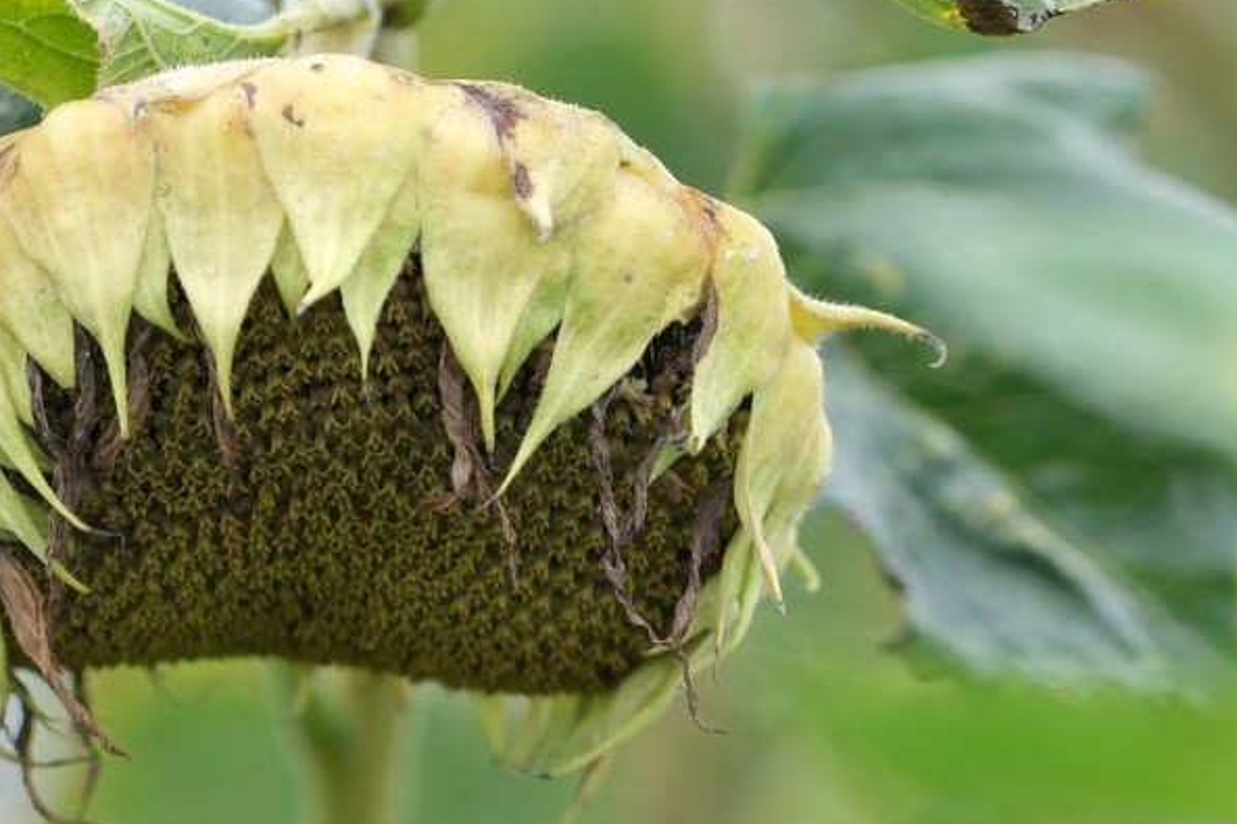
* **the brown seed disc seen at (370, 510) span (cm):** 11
